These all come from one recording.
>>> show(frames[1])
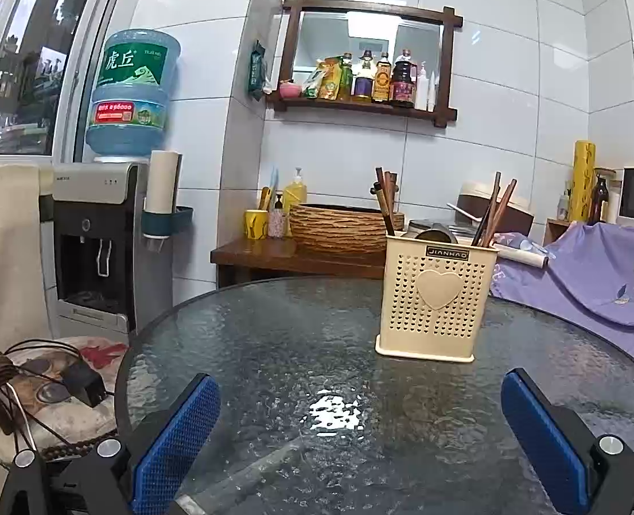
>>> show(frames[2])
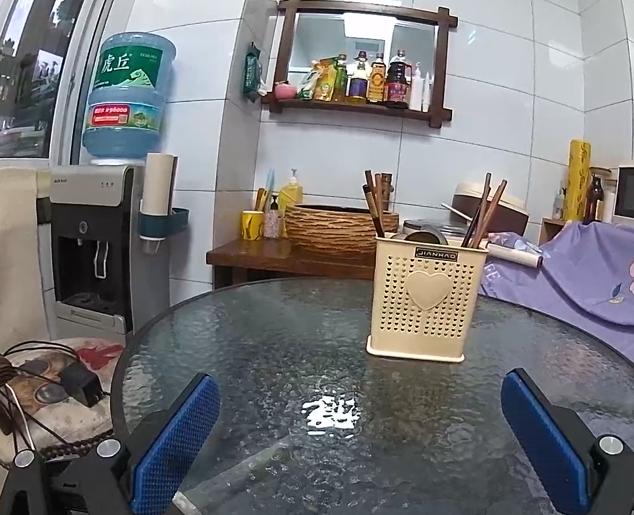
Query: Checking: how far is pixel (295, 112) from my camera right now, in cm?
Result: 138.6 cm.
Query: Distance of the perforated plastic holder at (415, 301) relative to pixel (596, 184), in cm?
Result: 112.1 cm.
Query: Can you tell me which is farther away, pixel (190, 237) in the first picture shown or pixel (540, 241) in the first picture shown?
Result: Pixel (540, 241) in the first picture shown.
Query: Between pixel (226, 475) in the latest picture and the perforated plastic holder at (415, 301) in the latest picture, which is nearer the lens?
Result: Pixel (226, 475) in the latest picture.
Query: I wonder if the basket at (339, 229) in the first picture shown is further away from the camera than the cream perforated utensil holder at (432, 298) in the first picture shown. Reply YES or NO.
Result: YES.
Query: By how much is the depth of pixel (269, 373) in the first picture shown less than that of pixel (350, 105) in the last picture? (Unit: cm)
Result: 89.4 cm.
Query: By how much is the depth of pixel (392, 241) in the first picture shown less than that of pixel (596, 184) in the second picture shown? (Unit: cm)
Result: 57.8 cm.
